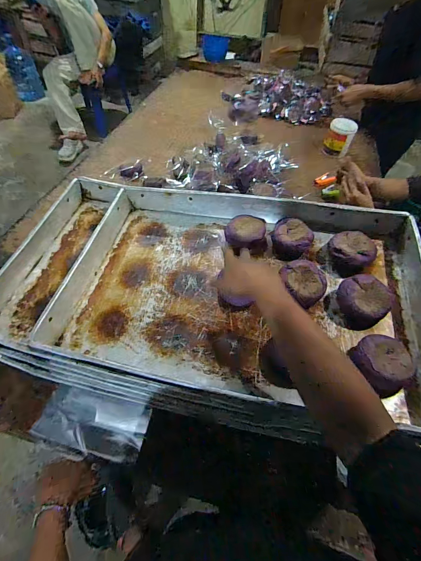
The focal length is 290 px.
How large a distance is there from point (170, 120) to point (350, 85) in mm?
878

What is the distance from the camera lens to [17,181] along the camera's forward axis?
2072 millimetres

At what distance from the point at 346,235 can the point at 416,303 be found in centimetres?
16.8

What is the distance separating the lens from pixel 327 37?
1.583 metres

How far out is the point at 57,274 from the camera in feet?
1.972

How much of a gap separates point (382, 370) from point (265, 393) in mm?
173

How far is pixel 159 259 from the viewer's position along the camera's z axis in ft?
2.047

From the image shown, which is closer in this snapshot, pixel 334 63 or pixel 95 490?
pixel 95 490

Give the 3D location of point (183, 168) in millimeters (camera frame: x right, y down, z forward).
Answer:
(-100, -415, 1063)

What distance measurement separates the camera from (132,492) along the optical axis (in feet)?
1.791

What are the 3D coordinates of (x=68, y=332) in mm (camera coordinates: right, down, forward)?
(-255, 93, 536)

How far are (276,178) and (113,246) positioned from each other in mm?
682

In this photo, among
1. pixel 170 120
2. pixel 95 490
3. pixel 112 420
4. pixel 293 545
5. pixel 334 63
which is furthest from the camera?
pixel 334 63

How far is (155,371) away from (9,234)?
714 millimetres

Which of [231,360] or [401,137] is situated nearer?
[231,360]

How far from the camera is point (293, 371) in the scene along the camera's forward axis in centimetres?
36.8

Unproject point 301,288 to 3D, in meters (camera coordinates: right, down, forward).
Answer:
(0.164, 0.014, 0.532)

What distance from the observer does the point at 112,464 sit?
566 mm

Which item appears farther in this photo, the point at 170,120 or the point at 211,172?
the point at 170,120

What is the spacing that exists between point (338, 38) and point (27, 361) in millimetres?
2045

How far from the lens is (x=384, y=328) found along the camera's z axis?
1.663ft

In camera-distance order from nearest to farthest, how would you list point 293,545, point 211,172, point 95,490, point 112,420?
point 293,545
point 95,490
point 112,420
point 211,172

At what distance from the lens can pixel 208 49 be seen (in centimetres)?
180.1
